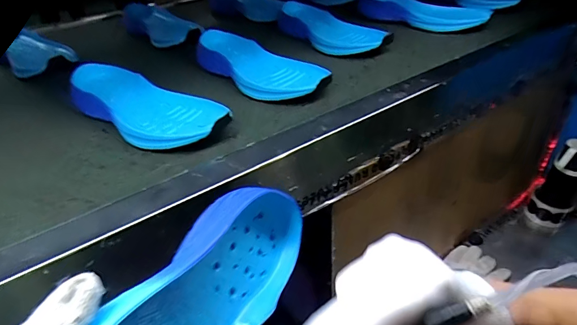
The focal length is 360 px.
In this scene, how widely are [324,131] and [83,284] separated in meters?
0.29

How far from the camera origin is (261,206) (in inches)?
11.59

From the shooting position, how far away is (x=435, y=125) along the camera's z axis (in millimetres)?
554

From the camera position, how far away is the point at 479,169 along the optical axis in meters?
0.74

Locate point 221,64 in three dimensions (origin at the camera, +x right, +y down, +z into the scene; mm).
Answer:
(-102, -149, 548)

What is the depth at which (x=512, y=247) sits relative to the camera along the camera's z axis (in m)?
0.81

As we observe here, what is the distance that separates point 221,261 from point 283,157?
0.501 feet

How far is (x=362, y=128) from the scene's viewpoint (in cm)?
44.8

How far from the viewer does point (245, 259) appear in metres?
0.28

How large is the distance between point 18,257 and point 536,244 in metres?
0.96

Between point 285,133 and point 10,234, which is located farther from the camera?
point 285,133

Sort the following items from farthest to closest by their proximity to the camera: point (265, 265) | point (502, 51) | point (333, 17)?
point (333, 17) → point (502, 51) → point (265, 265)

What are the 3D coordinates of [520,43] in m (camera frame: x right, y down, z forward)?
(0.423, -0.216, 0.657)

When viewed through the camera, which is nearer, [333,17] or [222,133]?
[222,133]

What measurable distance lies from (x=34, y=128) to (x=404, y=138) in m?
0.48

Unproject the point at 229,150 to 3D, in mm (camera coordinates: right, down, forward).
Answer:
(-64, -13, 396)

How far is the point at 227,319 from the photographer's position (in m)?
0.25

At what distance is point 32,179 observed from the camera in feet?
1.21

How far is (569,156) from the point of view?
2.397 feet

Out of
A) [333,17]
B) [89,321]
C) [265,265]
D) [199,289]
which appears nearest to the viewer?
[89,321]

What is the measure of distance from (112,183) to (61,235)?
74mm

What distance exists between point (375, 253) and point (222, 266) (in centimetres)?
10.9
